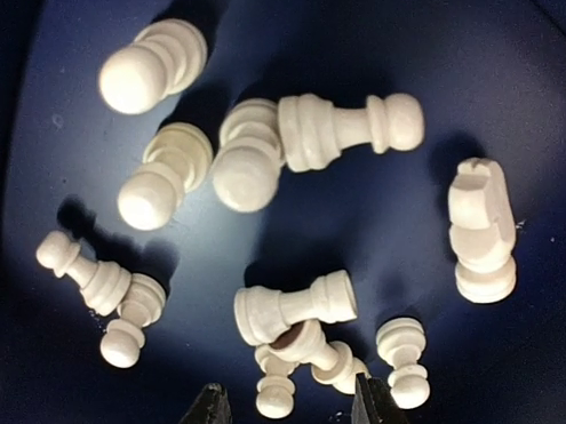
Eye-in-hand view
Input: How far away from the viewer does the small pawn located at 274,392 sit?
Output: 10.7 cm
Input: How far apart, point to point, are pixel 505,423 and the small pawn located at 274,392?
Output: 8.4 cm
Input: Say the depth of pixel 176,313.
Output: 12.3 cm
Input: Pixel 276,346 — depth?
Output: 10.8 cm
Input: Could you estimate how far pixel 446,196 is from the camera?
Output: 9.4 cm
